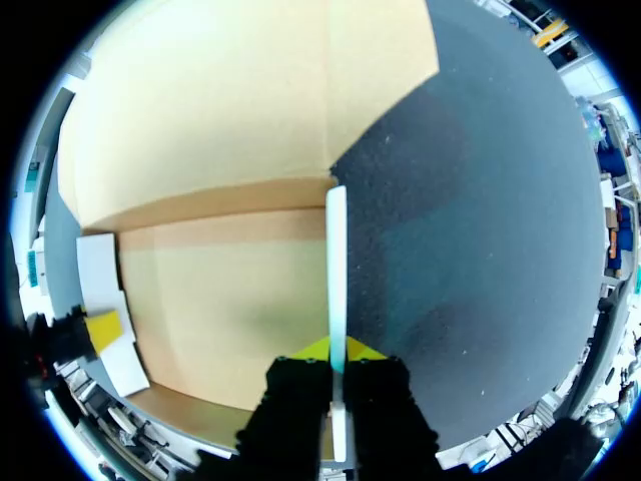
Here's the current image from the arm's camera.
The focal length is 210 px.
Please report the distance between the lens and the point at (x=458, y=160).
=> About 4.0 inches
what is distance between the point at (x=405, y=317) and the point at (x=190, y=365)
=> About 5.9 inches
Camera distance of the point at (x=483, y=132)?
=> About 3.9 inches
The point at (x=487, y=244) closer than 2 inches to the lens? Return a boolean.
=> False
